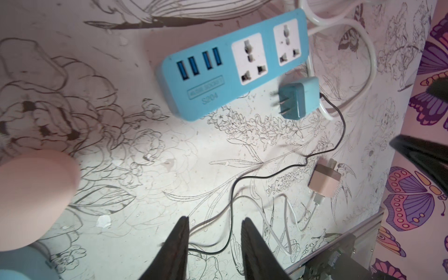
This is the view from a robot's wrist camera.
Suppose something hits the blue power strip on the side next to the teal charger block at pixel [299, 95]. Does the blue power strip move right or left in the image?
1. left 2. right
1.
When the teal charger block at pixel [299, 95] and the blue power strip are slid together sideways, which edge of the blue power strip makes contact, left or right?
1. right 2. left
1.
